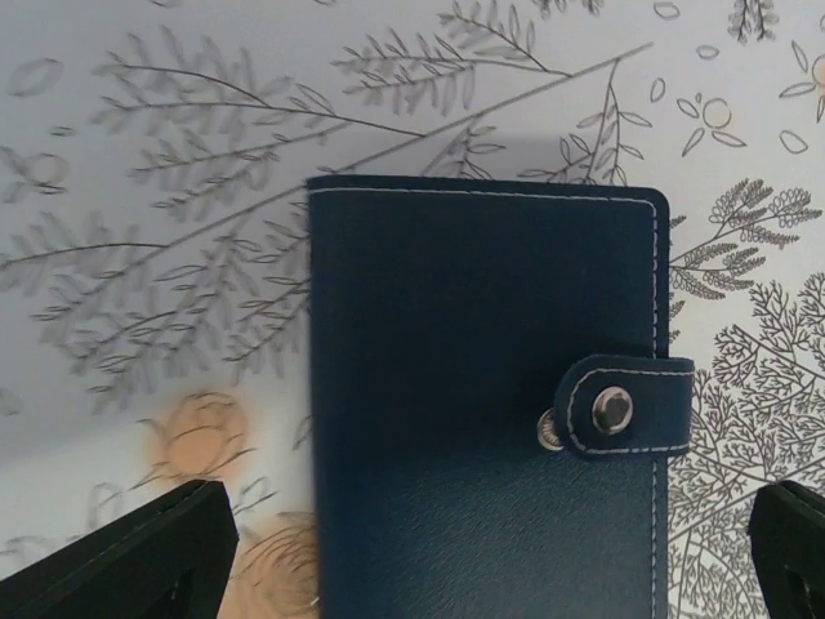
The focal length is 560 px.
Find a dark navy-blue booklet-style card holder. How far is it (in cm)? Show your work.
Location: (502, 392)
Opposite edges: (312, 397), (690, 397)
Apparent size = 690 - 312 = 378 px
Physical size ~ 8.0 cm
Depth = focal length * physical size / apparent size = 560 * 8.0 / 378 = 11.9 cm
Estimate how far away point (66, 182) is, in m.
0.12
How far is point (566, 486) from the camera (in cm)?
11.8
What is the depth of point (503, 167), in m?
0.14
